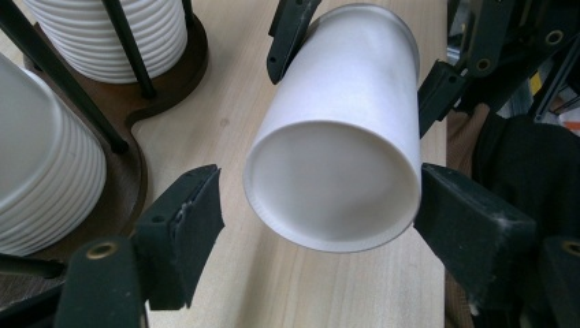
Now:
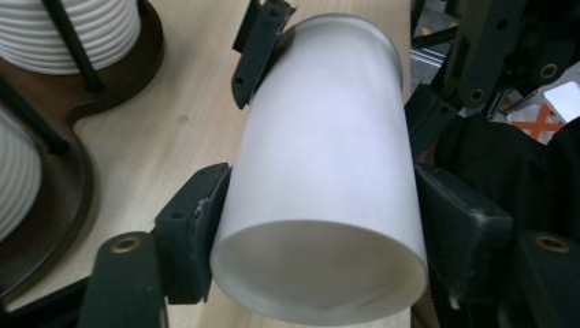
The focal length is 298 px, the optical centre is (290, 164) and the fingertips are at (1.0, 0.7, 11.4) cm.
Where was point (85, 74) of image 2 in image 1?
[142, 82]
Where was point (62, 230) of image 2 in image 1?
[123, 219]
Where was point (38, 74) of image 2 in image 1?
[104, 83]
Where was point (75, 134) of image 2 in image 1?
[133, 136]
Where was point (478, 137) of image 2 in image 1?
[519, 138]
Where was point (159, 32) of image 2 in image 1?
[204, 41]
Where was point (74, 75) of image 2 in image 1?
[133, 84]
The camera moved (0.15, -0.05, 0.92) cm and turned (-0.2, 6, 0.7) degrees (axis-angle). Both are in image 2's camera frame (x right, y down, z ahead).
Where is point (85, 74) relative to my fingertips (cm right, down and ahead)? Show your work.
Same point in image 1: (142, 82)
Lens distortion: small
Corrected for the turn = (142, 82) rotated by (0.2, -6, -0.7) degrees = (100, 78)
Parallax in x = 100 - 85 = 15 px
Pixels from centre = 100 - 290 = -190 px
Depth = (focal length · move right - pixels from centre · move ahead) / parallax = (298 · 0.15 - (-190) · 0.92) / 15 = (44.7 - (-174.8)) / 15 = 219.5 / 15 = 14.6 cm
Right of the camera = (x - centre x) · depth / focal length = (85 - 290) · 14.6 / 298 = -10.0 cm
Down from the camera = (y - centre y) · depth / focal length = (74 - 164) · 14.6 / 298 = -4.4 cm
From the fingertips = (right, down, depth) - fingertips = (-10.0, -4.4, 14.6) - (1.0, 0.7, 11.4) = (-11.0, -5.1, 3.2) cm
If I closed now, would that point be between the fingertips? no
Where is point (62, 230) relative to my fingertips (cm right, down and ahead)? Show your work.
Same point in image 1: (123, 219)
Lens distortion: small
Corrected for the turn = (123, 219) rotated by (0.2, -6, -0.7) degrees = (80, 224)
Parallax in x = 80 - 62 = 18 px
Pixels from centre = 80 - 290 = -210 px
Depth = (focal length · move right - pixels from centre · move ahead) / parallax = (298 · 0.15 - (-210) · 0.92) / 18 = (44.7 - (-193.2)) / 18 = 237.9 / 18 = 13.2 cm
Right of the camera = (x - centre x) · depth / focal length = (62 - 290) · 13.2 / 298 = -10.1 cm
Down from the camera = (y - centre y) · depth / focal length = (230 - 164) · 13.2 / 298 = 2.9 cm
From the fingertips = (right, down, depth) - fingertips = (-10.1, 2.9, 13.2) - (1.0, 0.7, 11.4) = (-11.1, 2.2, 1.8) cm
If I closed now, would that point be between the fingertips? no
